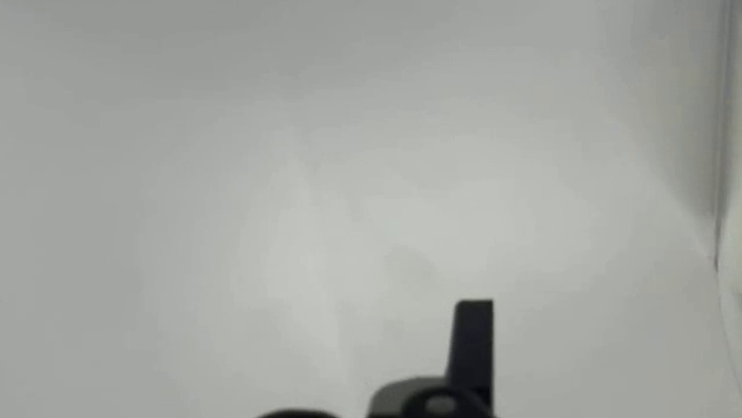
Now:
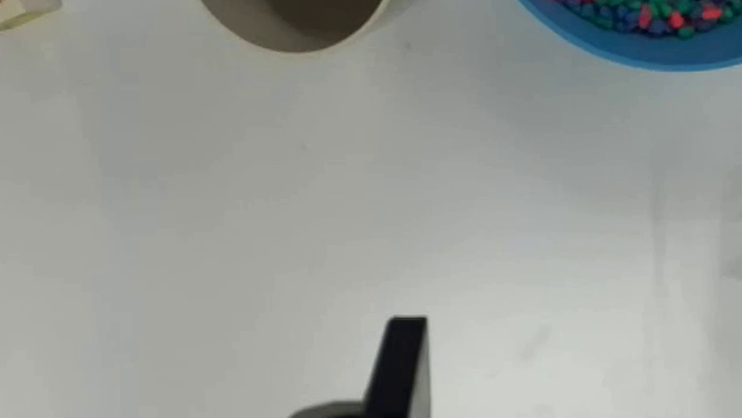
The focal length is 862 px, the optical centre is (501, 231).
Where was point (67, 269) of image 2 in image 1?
out of view
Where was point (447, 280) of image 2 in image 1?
out of view
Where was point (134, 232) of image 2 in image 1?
out of view
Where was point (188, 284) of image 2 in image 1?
out of view
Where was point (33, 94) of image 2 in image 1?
out of view
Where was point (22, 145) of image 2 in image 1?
out of view
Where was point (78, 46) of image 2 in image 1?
out of view
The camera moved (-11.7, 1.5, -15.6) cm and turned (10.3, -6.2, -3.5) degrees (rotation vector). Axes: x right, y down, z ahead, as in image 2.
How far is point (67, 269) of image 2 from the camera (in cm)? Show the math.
Match in image 1: out of view, so can't triangulate
Estimated depth ≈ 44.9 cm
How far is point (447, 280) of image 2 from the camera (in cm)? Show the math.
Match in image 1: out of view, so can't triangulate
Estimated depth ≈ 44.5 cm
